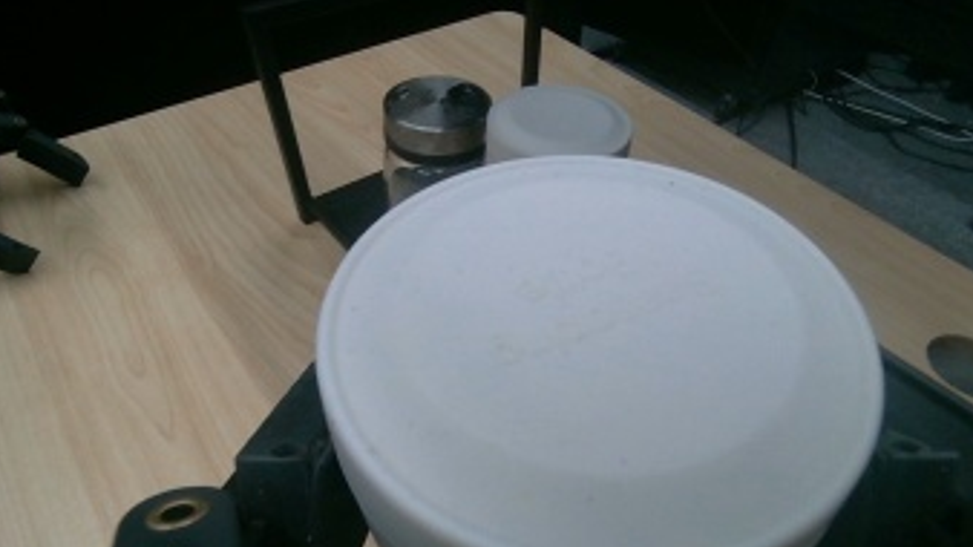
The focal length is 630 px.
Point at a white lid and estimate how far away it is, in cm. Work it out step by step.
Pixel: (548, 119)
Edges: (488, 125), (626, 116)
Size in the image = sqrt((626 - 488)^2 + (125 - 116)^2) = 138 px
Actual size ≈ 5.5 cm
Depth = focal length * actual size / size in the image = 630 * 5.5 / 138 = 25.1 cm
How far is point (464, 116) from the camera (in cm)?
30.6
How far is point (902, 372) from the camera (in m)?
0.354
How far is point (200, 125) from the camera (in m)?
0.517
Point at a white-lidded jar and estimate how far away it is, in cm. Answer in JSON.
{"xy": [600, 367], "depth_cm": 6.6}
